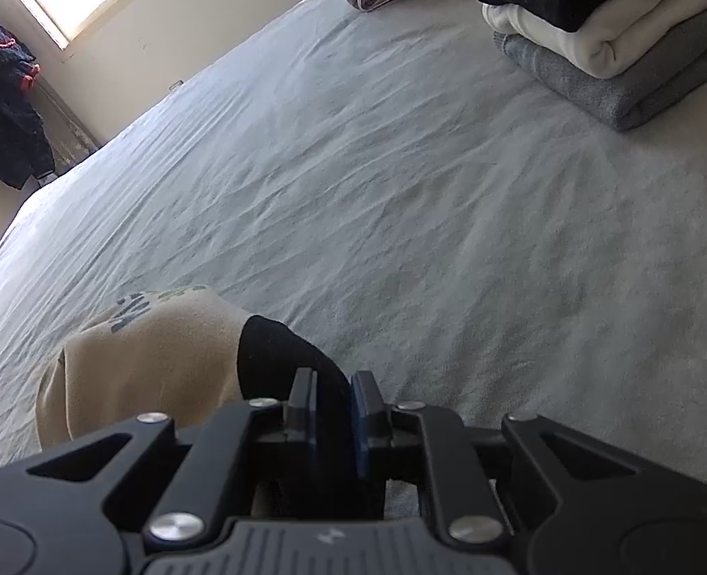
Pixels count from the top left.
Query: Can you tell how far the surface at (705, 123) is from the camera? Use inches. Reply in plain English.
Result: 9.7 inches from the camera.
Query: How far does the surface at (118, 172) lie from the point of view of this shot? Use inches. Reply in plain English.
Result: Somewhere near 42.3 inches.
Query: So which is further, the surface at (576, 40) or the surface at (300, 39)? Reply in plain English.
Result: It's the surface at (300, 39).
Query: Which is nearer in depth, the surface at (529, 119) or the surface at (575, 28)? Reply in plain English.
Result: The surface at (575, 28) is nearer.
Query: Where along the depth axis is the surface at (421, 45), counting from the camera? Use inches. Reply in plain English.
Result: I'd say 21.9 inches.
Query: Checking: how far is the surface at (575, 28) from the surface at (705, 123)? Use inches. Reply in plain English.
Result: Around 3.9 inches, point to point.
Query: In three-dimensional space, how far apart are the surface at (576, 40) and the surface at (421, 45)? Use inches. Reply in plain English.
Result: That's roughly 12.7 inches.
